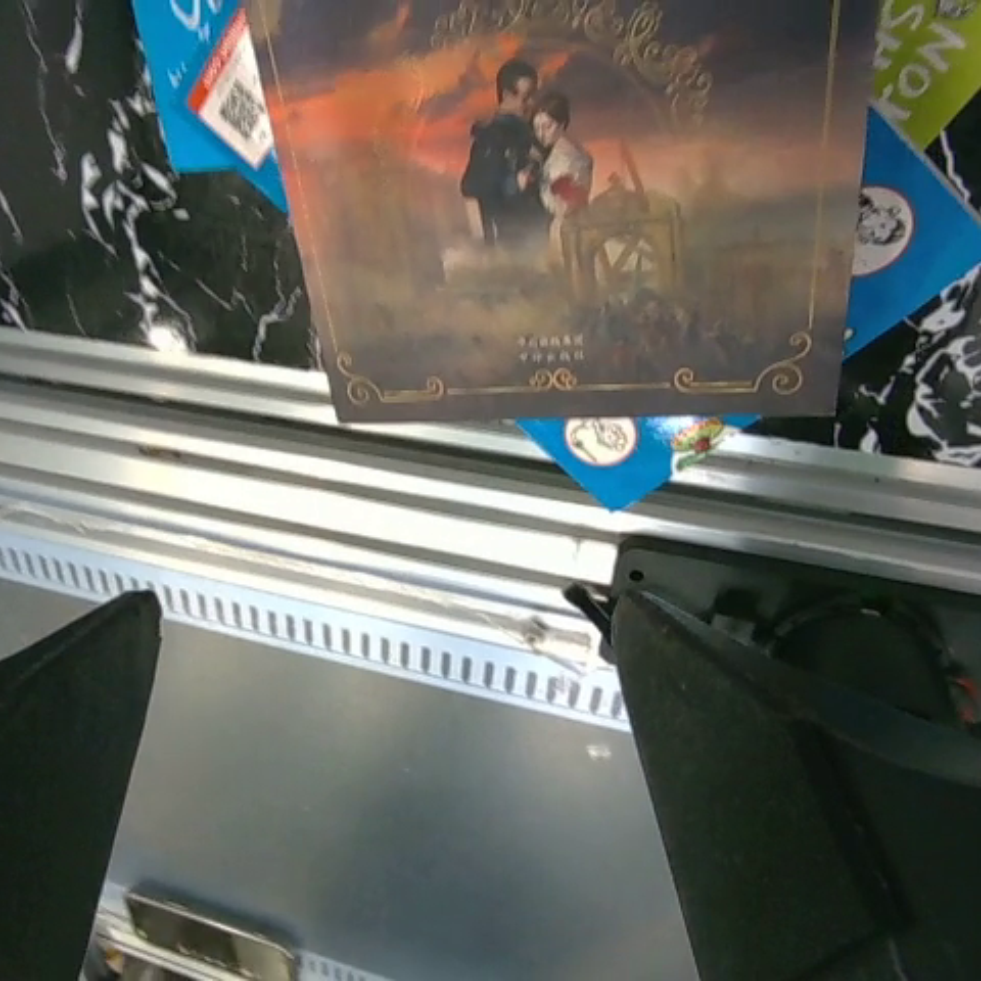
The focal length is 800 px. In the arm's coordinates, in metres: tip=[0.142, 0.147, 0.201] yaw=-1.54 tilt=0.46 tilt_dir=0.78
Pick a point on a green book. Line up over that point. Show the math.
Green book: pixel (941, 50)
Going straight down, the gripper lands at: (502, 387)
Gap right in the picture ~ 0.097 m
Gap up in the picture ~ 0.087 m
Picture right, in the arm's axes = (cos(yaw), sin(yaw)) = (cos(-1.54), sin(-1.54)) = (0.031, -1.000)
Picture up, in the arm's axes = (-sin(yaw), cos(yaw)) = (1.000, 0.031)
Move = gap right * picture right + gap up * picture up = 0.097 * (0.031, -1.000) + 0.087 * (1.000, 0.031) = (0.090, -0.094) m
Target = tip + move = (0.142, 0.147) + (0.090, -0.094) = (0.232, 0.053) m
Distance to move = sqrt(0.090**2 + (-0.094)**2) = 0.130 m
Already lined up (within 0.02 m)? 0.130 >= 0.02, so no
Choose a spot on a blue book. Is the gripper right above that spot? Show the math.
Blue book: pixel (922, 236)
Going straight down, the gripper lands at: (502, 387)
Gap right in the picture ~ 0.101 m
Gap up in the picture ~ 0.046 m
Picture right, in the arm's axes = (cos(yaw), sin(yaw)) = (cos(-1.54), sin(-1.54)) = (0.031, -1.000)
Picture up, in the arm's axes = (-sin(yaw), cos(yaw)) = (1.000, 0.031)
Move = gap right * picture right + gap up * picture up = 0.101 * (0.031, -1.000) + 0.046 * (1.000, 0.031) = (0.049, -0.100) m
Target = tip + move = (0.142, 0.147) + (0.049, -0.100) = (0.191, 0.047) m
Distance to move = sqrt(0.049**2 + (-0.100)**2) = 0.111 m
Lined up (within 0.02 m)? 0.111 >= 0.02, so no
